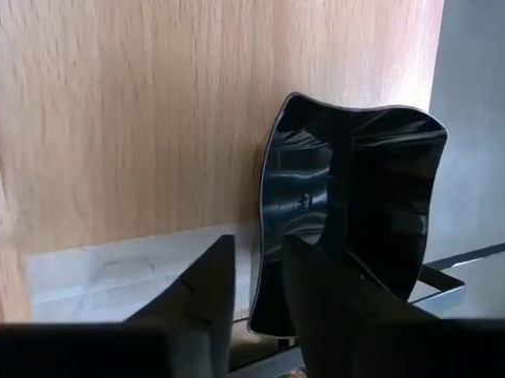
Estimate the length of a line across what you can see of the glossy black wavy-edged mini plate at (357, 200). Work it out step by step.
Actual span ≈ 7.0 cm
Opposite edges: (260, 212), (427, 232)
Span in the image = √((427 - 260)² + (232 - 212)²) = 168 px
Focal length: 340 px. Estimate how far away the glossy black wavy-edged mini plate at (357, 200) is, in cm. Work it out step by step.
Depth = focal length × actual span / span in the image = 340 × 7.0 / 168 = 14.2 cm
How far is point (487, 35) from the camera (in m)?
1.697
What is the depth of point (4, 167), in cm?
22.8
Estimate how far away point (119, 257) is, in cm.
12.4
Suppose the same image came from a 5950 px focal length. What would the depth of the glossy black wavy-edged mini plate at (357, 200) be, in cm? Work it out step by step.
Depth = focal length × actual span / span in the image = 5950 × 7.0 / 168 = 247.9 cm
